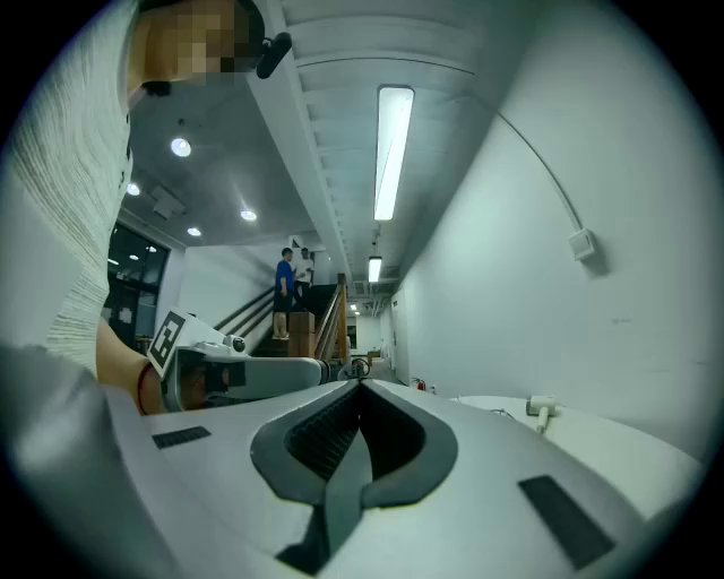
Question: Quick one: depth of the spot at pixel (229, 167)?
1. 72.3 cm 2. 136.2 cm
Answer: 2.

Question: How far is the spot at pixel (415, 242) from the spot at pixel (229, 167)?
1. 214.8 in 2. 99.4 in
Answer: 2.

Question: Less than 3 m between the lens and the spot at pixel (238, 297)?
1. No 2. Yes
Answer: 2.

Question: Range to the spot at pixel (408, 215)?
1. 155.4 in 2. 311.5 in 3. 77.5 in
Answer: 3.

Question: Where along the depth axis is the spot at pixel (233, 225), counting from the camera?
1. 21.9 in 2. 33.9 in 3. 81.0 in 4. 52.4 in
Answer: 3.

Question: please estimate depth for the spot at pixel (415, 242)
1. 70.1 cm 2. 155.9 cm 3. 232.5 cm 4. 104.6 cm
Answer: 3.

